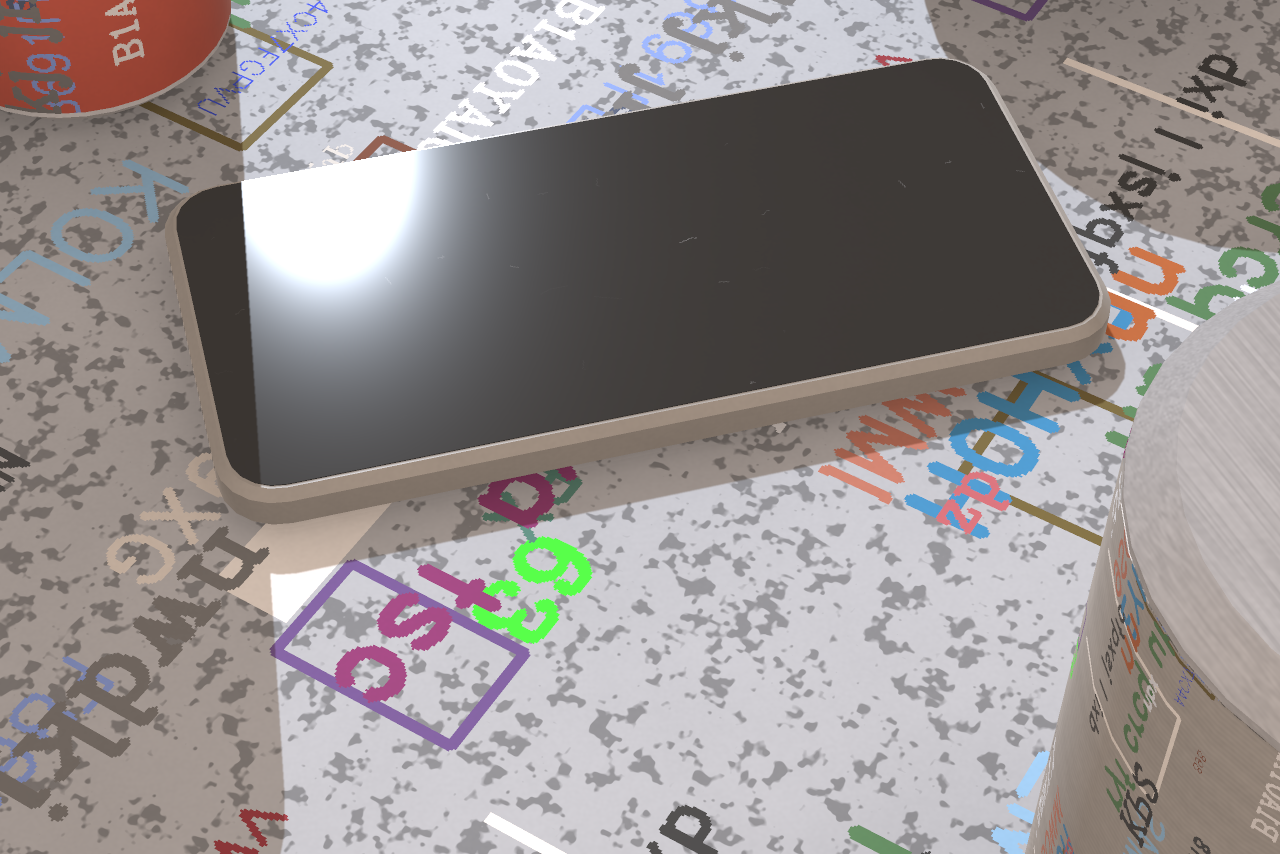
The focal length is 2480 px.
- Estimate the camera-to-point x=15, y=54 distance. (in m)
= 0.409
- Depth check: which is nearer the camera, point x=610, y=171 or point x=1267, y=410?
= point x=1267, y=410
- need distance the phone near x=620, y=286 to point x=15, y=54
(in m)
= 0.109
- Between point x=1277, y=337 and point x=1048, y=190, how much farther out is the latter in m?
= 0.177
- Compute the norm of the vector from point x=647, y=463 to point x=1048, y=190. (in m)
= 0.084
